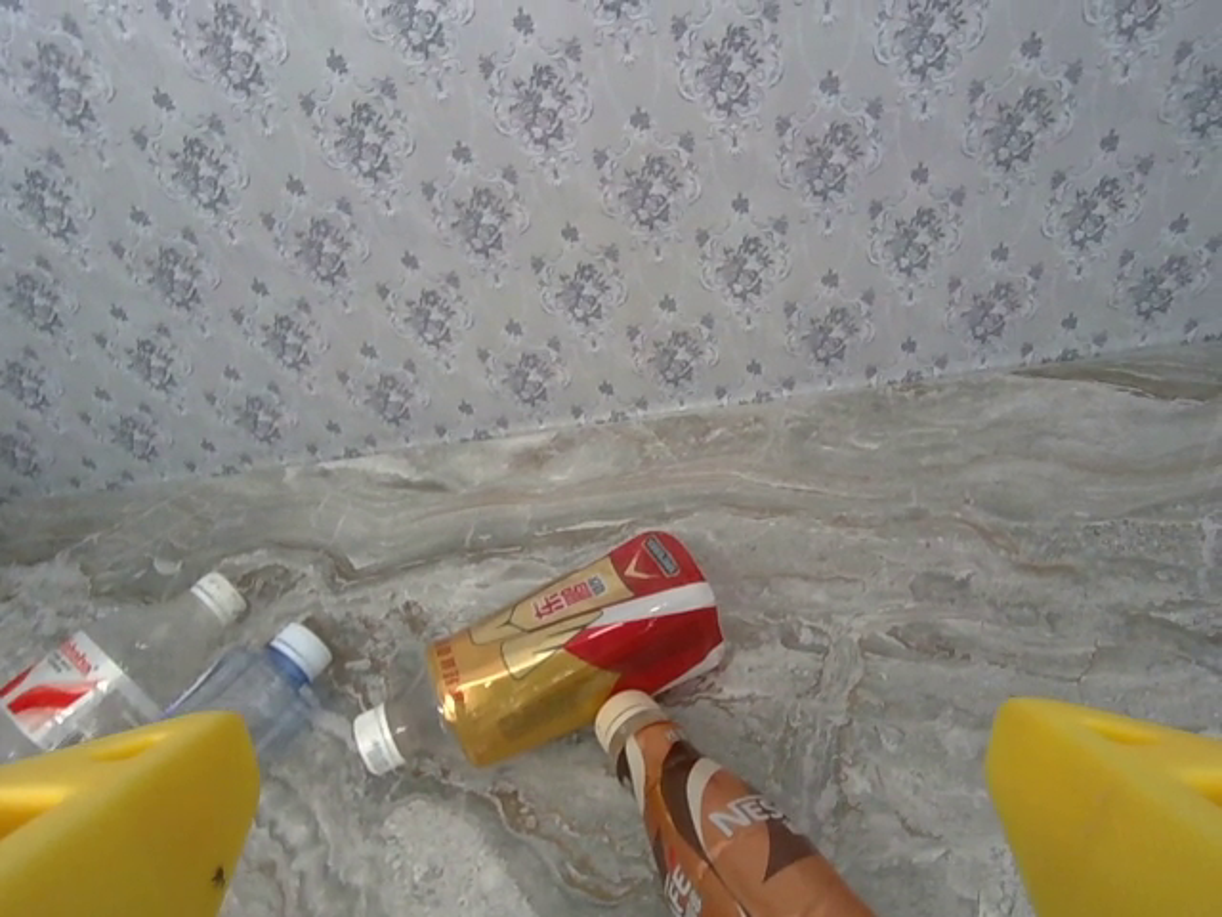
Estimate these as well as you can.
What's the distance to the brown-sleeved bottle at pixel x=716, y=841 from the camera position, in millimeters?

271 millimeters

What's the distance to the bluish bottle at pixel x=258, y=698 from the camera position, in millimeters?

390 millimeters

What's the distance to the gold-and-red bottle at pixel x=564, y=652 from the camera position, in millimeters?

345 millimeters

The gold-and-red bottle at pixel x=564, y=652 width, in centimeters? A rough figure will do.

7 centimeters

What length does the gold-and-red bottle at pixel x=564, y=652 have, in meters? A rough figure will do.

0.18 meters

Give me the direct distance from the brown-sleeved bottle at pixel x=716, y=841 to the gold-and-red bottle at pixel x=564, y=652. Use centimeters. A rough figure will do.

11 centimeters

